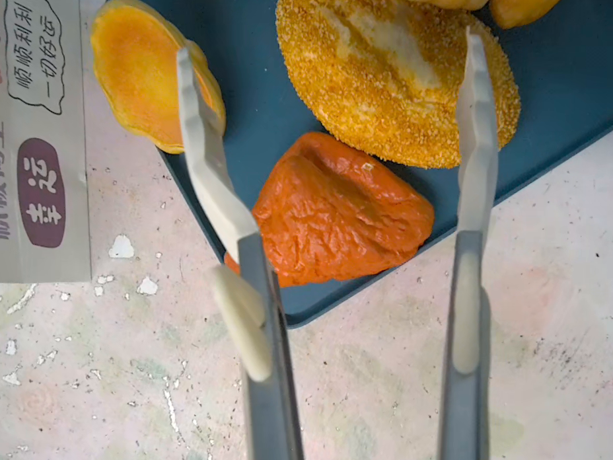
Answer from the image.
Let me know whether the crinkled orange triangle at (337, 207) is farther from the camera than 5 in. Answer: yes
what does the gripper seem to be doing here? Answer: reaching to pick up a food item
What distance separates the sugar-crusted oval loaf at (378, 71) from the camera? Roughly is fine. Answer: 11 in
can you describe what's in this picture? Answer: a gripper with two pale-tipped fingers reaches over a dark blue tray holding bread-like items and a wrinkled orange piece, with a light-coloured printed package off to the left.
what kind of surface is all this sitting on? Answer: a pale, mottled, worn-looking surface
